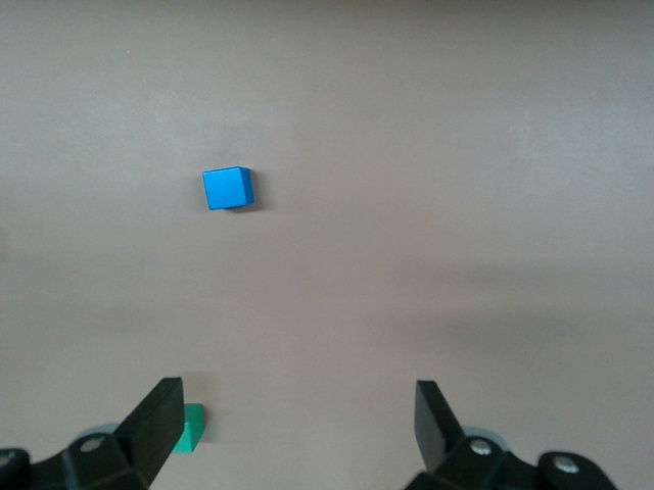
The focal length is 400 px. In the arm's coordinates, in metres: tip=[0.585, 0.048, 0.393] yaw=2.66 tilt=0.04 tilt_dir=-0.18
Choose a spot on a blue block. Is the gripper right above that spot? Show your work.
Blue block: at (228, 186)
Going straight down, the gripper lands at: (329, 253)
Gap right in the picture: about -0.126 m
Gap up in the picture: about 0.093 m
Picture right, in the arm's axes = (cos(yaw), sin(yaw)) = (cos(2.66), sin(2.66)) = (-0.886, 0.463)
Picture up, in the arm's axes = (-sin(yaw), cos(yaw)) = (-0.463, -0.886)
Move = gap right * picture right + gap up * picture up = -0.126 * (-0.886, 0.463) + 0.093 * (-0.463, -0.886) = (0.069, -0.141) m
Goal = tip + move = (0.585, 0.048) + (0.069, -0.141) = (0.654, -0.093) m
Length of the move = sqrt(0.069^2 + (-0.141)^2) = 0.157 m
Lined up (within 0.02 m)? 0.157 >= 0.02, so no
